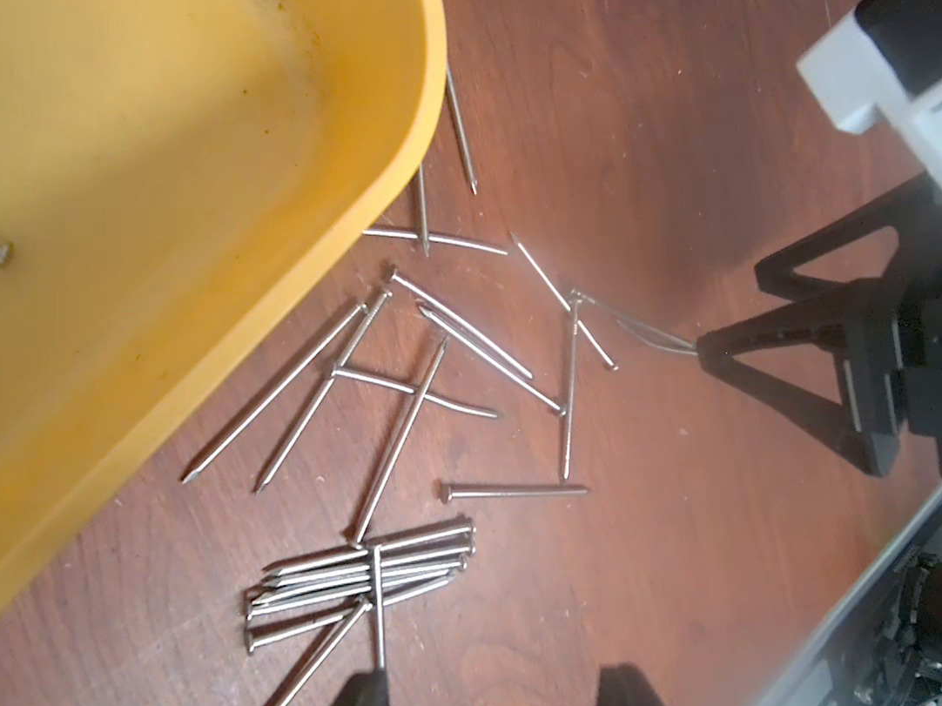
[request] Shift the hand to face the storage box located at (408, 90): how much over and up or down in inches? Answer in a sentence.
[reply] You'd go 0.9 inches to the left and 3.1 inches up.
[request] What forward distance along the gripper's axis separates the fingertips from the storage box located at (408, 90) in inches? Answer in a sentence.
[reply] It's 3.6 inches.
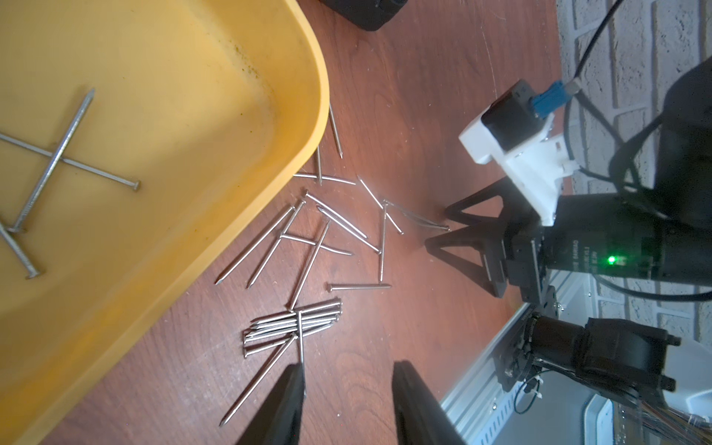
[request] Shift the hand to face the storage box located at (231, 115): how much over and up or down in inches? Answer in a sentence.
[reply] You'd go 3.2 inches to the left and 3.0 inches up.
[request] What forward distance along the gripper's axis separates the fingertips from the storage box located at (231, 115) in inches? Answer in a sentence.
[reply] It's 4.8 inches.
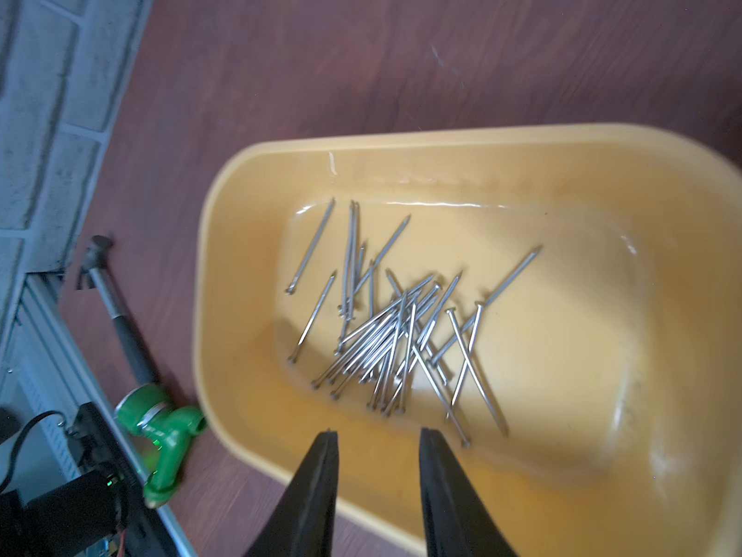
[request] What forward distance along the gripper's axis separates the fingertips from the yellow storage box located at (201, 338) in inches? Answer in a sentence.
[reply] It's 3.5 inches.
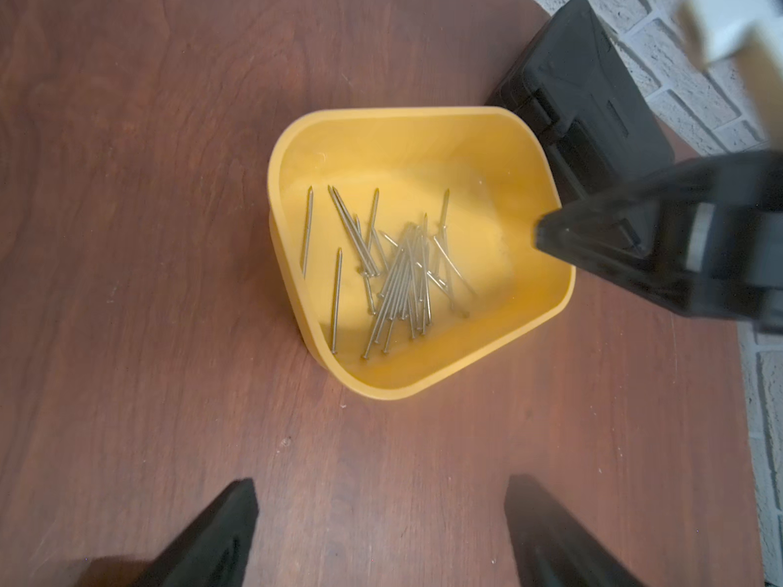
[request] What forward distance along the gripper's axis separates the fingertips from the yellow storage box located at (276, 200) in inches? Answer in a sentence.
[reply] It's 4.8 inches.
